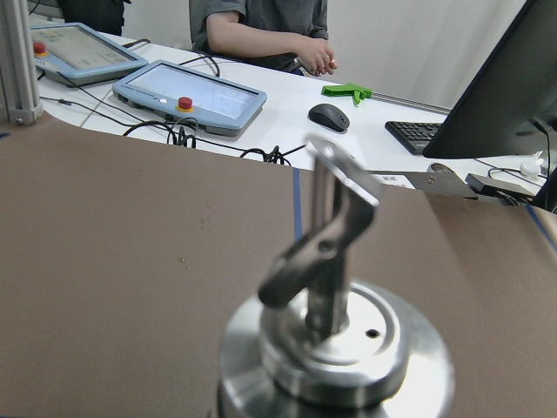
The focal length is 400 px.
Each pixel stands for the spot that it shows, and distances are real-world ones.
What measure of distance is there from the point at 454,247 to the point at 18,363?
0.51 metres

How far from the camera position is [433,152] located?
0.67 meters

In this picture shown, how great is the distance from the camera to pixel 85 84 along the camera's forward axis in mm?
885

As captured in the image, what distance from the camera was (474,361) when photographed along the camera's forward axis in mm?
410

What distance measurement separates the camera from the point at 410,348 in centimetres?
17.9

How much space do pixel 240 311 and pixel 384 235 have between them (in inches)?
14.48

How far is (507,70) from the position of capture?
1.886ft

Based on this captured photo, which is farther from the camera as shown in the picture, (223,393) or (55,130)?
(55,130)

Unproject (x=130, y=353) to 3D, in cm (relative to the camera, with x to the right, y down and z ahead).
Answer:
(-12.5, 12.2, 33.9)

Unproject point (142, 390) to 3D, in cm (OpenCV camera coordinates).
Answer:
(-10.8, 14.4, 31.7)

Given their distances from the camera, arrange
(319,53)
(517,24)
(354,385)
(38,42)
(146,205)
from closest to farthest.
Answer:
(354,385), (146,205), (517,24), (38,42), (319,53)

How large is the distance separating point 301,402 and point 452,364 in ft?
0.98

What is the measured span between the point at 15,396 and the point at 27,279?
0.371ft

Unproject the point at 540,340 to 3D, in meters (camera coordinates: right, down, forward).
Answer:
(0.296, 0.150, 0.454)

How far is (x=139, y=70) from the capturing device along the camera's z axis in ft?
3.06

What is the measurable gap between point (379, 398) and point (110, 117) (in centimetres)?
79.0

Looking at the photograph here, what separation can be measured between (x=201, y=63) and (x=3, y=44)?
0.68 m

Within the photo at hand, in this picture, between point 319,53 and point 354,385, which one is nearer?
point 354,385

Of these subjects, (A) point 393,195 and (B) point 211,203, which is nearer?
(B) point 211,203

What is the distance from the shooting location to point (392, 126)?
104.3 cm

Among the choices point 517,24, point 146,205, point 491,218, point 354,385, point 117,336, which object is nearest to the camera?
point 354,385

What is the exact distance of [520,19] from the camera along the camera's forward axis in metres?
0.52

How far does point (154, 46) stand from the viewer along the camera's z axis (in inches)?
44.62
